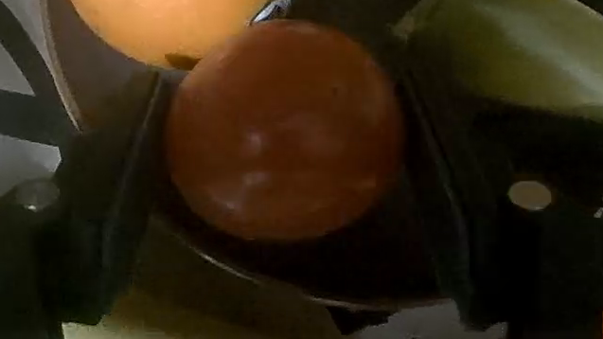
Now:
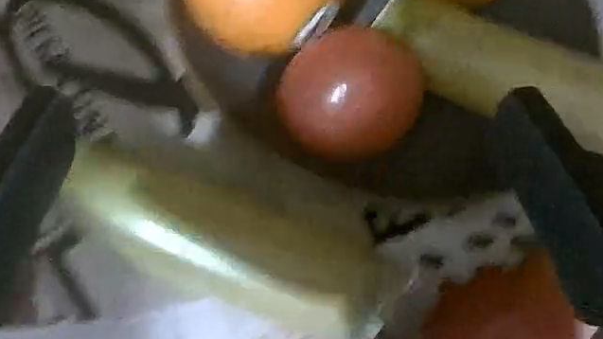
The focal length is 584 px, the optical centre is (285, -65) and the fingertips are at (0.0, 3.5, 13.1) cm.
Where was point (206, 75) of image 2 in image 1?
[90, 94]
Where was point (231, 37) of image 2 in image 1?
[129, 38]
